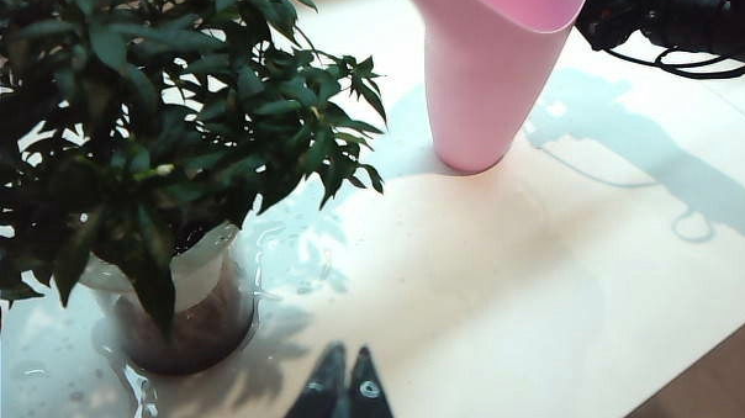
With the gripper as reference, the potted plant @ 162,168 sits to the left.
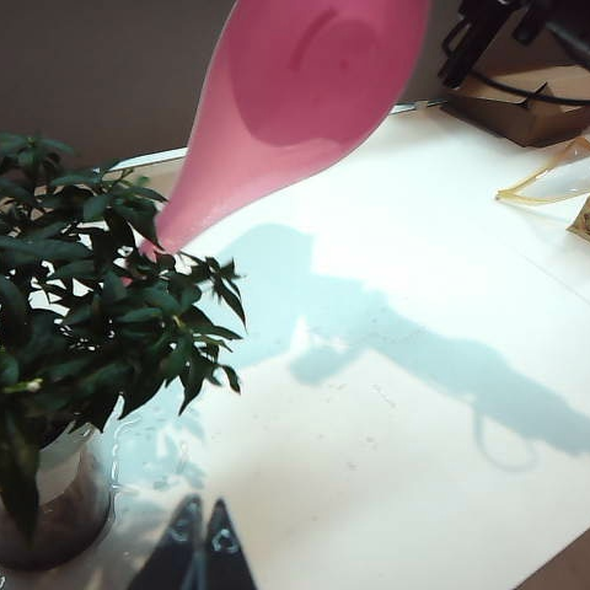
With the gripper as reference, the potted plant sits to the left.
